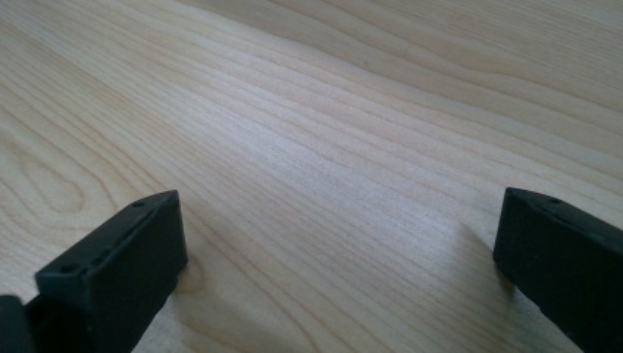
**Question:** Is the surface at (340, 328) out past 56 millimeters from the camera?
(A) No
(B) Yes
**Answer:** B

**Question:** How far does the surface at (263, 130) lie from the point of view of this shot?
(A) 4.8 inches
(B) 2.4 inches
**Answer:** A

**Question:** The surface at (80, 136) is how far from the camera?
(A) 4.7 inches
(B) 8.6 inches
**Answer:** A

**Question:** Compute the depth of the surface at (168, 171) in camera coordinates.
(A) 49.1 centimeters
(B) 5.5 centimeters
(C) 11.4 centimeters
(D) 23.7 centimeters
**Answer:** C

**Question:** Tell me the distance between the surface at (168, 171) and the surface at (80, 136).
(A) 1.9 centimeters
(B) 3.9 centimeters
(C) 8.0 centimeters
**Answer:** B

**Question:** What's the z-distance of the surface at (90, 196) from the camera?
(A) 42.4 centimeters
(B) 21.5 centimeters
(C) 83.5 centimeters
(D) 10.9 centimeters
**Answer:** D

